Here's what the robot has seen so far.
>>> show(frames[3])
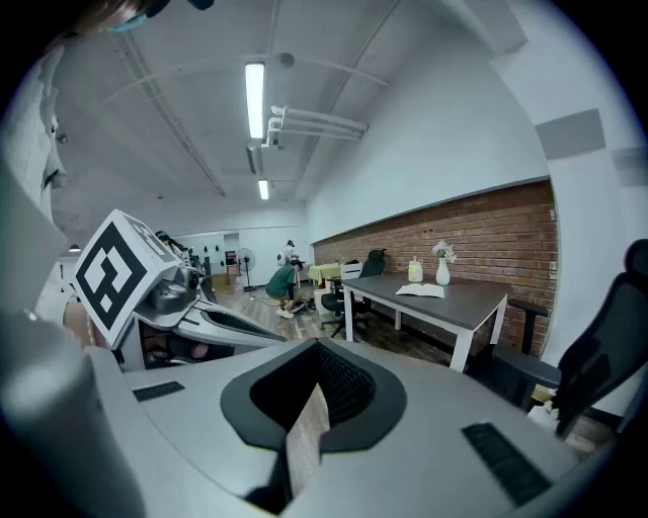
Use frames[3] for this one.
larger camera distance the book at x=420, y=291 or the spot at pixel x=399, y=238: spot at pixel x=399, y=238
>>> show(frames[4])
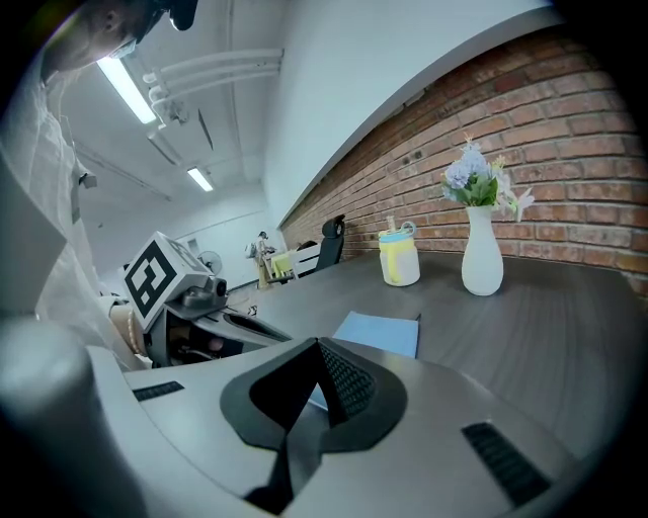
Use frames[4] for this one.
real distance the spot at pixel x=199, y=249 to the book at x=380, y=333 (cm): 513
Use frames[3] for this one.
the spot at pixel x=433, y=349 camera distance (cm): 123
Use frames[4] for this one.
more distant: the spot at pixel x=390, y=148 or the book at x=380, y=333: spot at pixel x=390, y=148
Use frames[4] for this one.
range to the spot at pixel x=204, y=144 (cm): 193
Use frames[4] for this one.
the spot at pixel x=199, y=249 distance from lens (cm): 382
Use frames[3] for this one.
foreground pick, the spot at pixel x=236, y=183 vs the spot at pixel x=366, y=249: spot at pixel x=366, y=249
